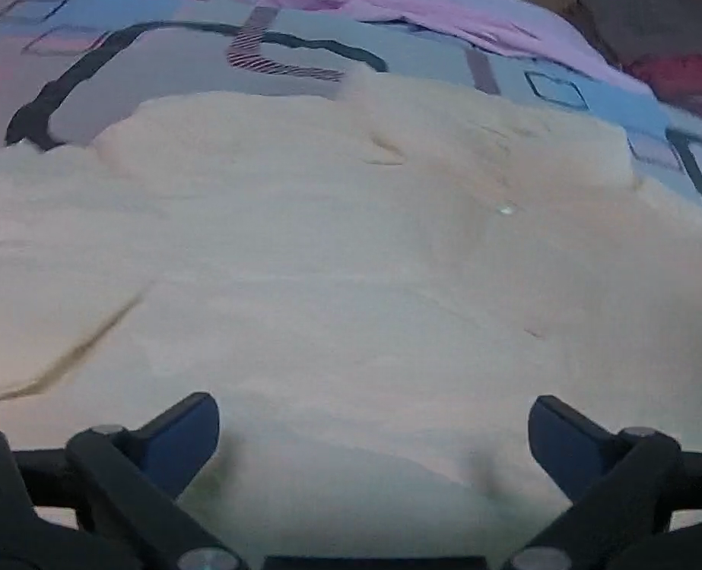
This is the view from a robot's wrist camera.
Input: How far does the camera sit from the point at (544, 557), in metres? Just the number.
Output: 0.060
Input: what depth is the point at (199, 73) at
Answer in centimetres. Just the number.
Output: 41.1
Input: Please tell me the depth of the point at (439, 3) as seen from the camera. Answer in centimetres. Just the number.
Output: 70.0
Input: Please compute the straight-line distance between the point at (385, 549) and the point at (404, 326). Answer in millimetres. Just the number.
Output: 110
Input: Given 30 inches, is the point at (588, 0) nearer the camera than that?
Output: No.
